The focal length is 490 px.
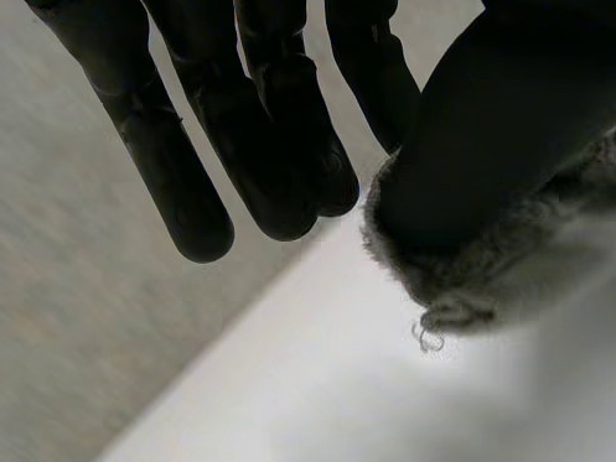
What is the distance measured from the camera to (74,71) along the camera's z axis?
1.677 feet

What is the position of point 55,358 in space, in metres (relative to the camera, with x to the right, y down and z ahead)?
(-0.260, 0.132, 0.514)

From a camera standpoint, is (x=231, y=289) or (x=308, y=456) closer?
(x=308, y=456)

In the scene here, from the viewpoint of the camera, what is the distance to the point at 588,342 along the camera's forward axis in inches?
8.71

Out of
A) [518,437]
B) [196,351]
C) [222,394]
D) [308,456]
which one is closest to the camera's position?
[518,437]

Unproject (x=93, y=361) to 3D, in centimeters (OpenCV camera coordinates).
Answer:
(-22.7, 13.9, 52.8)

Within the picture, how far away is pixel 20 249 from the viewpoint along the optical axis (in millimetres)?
500

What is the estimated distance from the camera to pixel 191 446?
1.345 feet

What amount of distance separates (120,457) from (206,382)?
0.370 ft

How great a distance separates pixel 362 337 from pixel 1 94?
41.6 cm

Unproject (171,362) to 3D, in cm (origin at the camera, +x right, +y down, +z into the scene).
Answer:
(-15.4, 14.9, 55.8)

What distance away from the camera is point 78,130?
0.51 metres

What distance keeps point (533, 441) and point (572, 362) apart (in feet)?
0.14

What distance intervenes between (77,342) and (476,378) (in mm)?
429

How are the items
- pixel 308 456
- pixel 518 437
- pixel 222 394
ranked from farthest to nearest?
pixel 222 394 → pixel 308 456 → pixel 518 437

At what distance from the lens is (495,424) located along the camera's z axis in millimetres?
220

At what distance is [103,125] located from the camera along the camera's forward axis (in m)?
0.52

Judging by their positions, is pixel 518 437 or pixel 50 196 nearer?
pixel 518 437

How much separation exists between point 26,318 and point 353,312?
337mm

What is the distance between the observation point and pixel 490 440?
216 mm

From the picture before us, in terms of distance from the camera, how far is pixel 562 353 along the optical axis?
0.743 feet

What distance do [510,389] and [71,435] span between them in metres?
0.47

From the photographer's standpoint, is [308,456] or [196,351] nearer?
[308,456]
